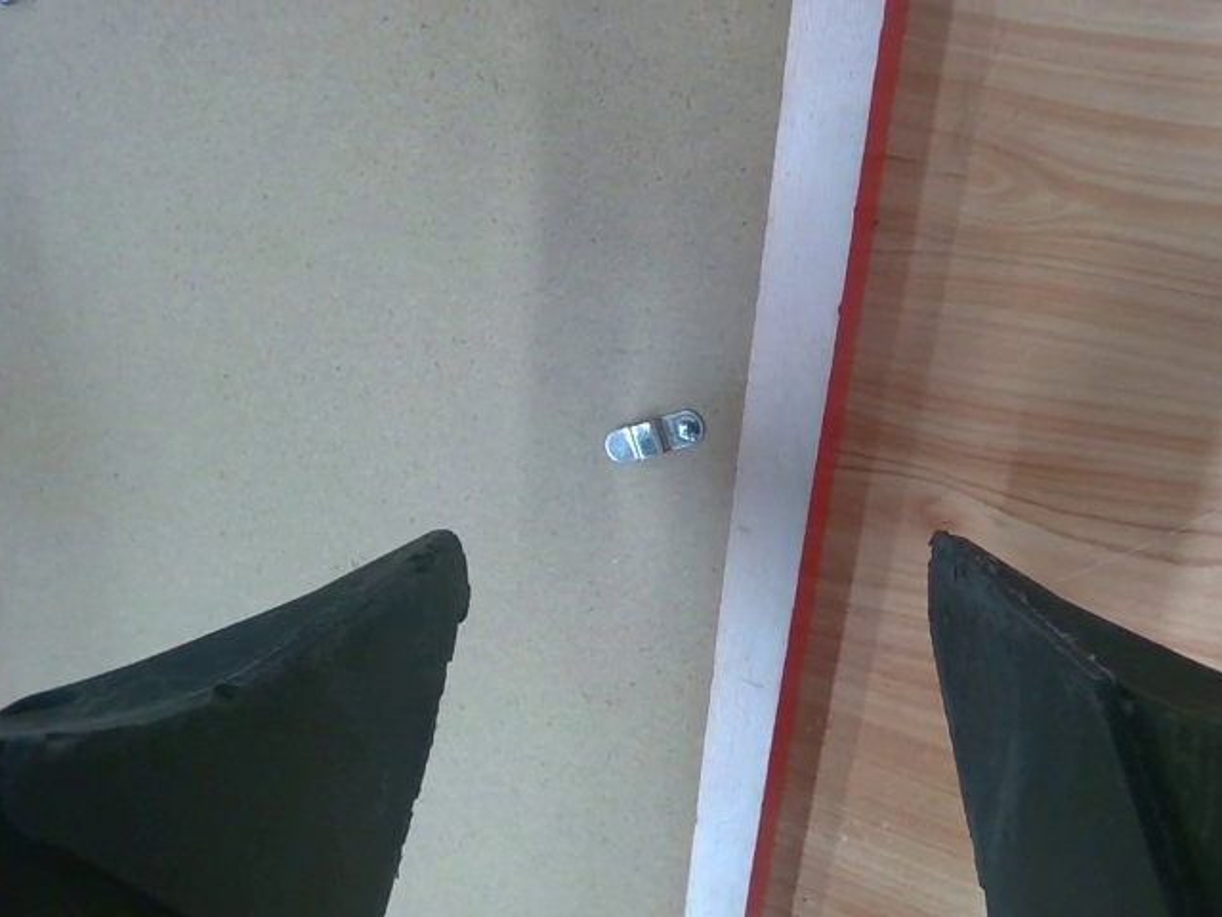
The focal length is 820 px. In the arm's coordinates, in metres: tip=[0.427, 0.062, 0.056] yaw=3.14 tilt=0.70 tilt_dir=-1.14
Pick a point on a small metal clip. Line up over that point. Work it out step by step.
Small metal clip: at (640, 440)
Going straight down, the gripper lands at: (726, 517)
Offset right in the image ≈ -0.023 m
Offset up in the image ≈ 0.012 m
Image right, in the arm's axes = (cos(yaw), sin(yaw)) = (cos(3.14), sin(3.14)) = (-1.000, 0.002)
Image up, in the arm's axes = (-sin(yaw), cos(yaw)) = (-0.002, -1.000)
Move = offset right × image right + offset up × image up = -0.023 × (-1.000, 0.002) + 0.012 × (-0.002, -1.000) = (0.023, -0.012) m
Target = tip + move = (0.427, 0.062) + (0.023, -0.012) = (0.450, 0.050) m
Distance to move = √(0.023² + (-0.012)²) = 0.026 m
Lined up already (within 0.02 m)? 0.026 ≥ 0.02, so no
